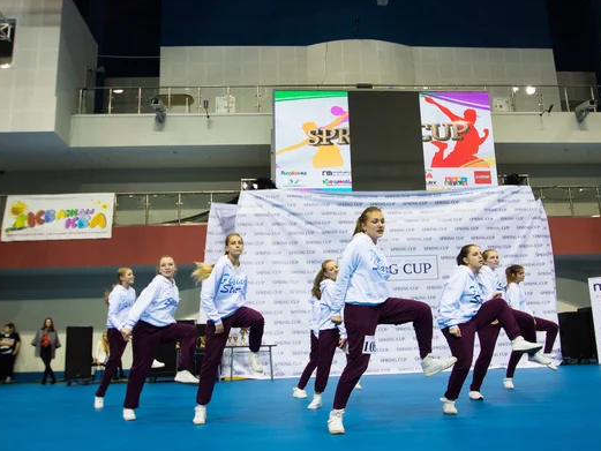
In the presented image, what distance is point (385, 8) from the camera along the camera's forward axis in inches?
748

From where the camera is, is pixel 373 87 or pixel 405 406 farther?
pixel 373 87

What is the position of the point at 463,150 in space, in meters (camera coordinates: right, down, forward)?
(4.10, -1.89, 13.62)

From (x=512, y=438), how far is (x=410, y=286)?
7126 mm

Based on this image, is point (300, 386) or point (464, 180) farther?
point (464, 180)

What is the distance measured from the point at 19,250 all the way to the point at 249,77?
9.25 m

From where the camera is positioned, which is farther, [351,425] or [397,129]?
[397,129]

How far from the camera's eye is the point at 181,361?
217 inches

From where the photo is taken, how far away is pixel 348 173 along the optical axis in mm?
13065

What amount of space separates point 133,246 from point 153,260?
67 centimetres

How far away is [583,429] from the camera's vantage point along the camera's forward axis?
12.8 feet

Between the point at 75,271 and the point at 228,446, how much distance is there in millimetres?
13479

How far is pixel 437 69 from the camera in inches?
745

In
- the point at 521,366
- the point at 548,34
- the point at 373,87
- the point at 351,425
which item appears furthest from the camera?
the point at 548,34

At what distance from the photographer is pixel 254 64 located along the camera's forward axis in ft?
62.5

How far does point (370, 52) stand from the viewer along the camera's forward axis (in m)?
18.1

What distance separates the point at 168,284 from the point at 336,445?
2.88 m

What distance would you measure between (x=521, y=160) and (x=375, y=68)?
6.10 m

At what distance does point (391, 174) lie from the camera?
495 inches

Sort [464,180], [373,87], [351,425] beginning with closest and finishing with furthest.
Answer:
[351,425] < [464,180] < [373,87]

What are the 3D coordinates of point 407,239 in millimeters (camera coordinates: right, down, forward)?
(2164, 279, 10938)

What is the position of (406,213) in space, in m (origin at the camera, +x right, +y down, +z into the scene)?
(2.17, -0.24, 11.09)

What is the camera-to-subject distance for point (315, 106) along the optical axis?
13.6m
